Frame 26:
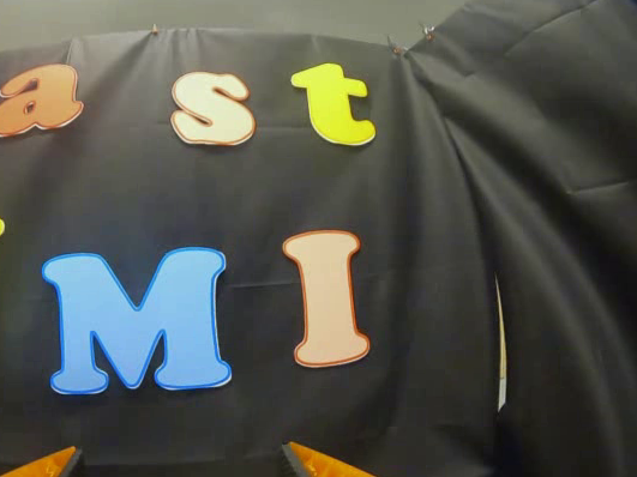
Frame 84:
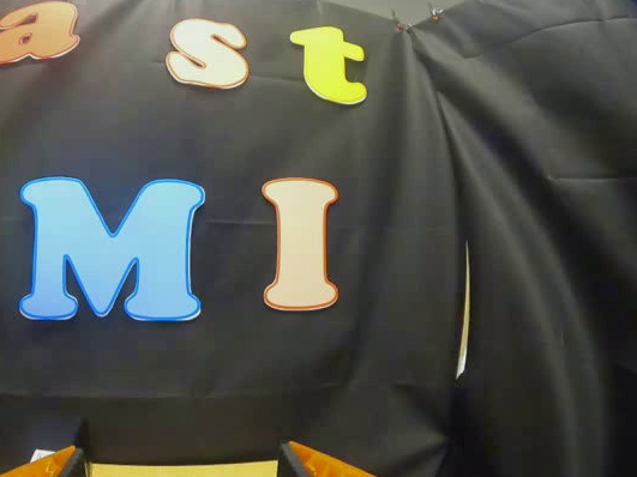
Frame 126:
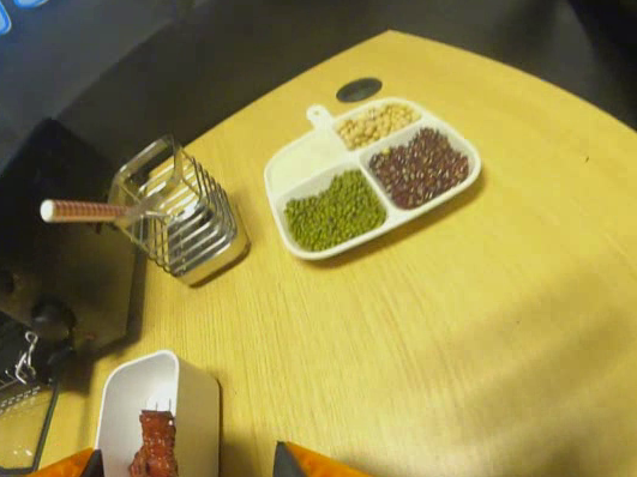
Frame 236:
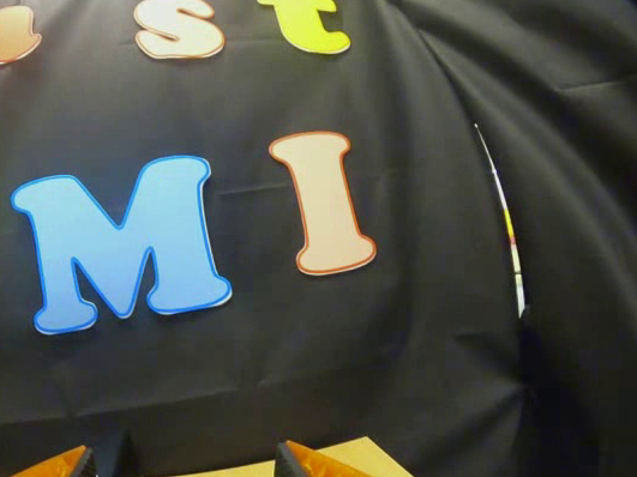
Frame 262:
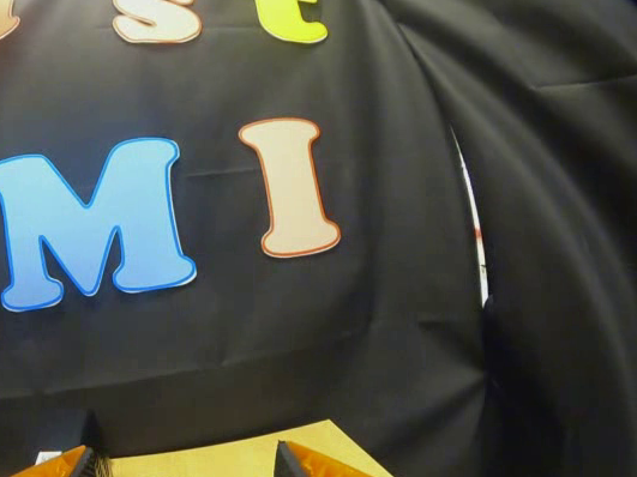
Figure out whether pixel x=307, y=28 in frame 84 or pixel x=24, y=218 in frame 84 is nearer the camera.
pixel x=24, y=218 in frame 84
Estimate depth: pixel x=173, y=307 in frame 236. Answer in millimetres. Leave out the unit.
575
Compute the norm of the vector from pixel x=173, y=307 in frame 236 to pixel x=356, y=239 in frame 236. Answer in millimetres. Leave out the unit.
359
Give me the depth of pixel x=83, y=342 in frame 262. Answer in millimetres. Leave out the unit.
510
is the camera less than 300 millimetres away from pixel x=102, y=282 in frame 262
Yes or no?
No
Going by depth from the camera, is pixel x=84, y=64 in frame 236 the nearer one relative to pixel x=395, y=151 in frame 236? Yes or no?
Yes
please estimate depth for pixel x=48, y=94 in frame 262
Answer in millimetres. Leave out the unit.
518
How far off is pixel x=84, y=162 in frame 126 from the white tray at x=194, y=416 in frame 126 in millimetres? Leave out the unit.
339
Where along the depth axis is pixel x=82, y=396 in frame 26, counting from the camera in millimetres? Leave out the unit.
530
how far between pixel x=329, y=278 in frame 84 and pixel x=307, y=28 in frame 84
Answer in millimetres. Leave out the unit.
726
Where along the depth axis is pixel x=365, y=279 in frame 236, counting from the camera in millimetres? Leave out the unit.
715
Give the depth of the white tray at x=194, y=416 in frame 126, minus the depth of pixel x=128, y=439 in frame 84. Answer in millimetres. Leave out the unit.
-391
